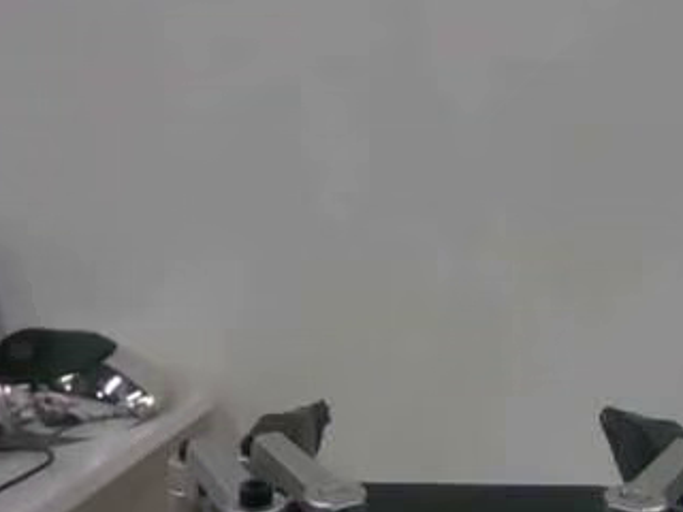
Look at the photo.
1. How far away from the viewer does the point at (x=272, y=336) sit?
30 inches.
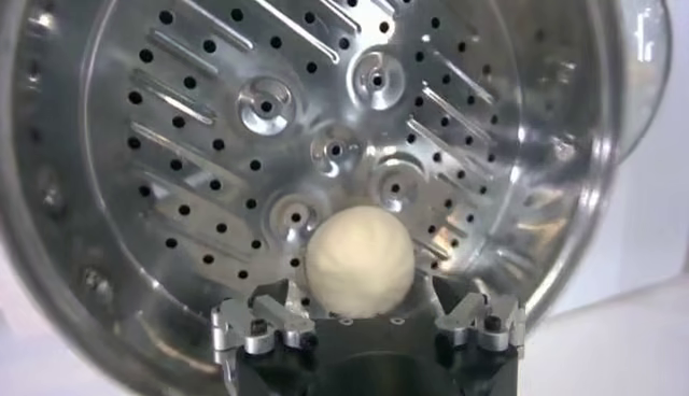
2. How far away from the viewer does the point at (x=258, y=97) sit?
8 inches.
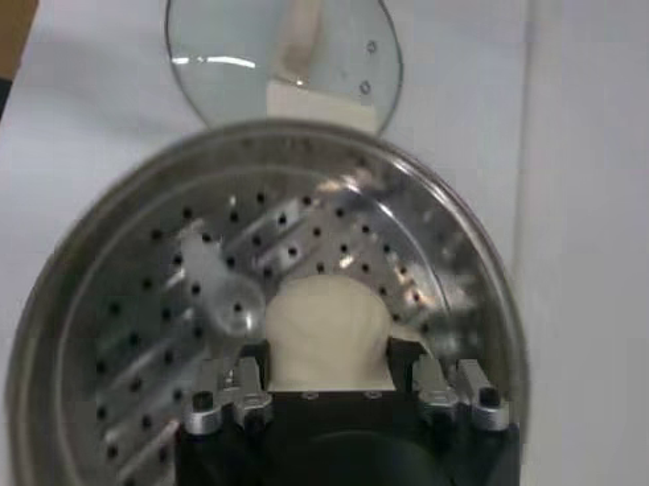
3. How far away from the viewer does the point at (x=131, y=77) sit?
18 inches.
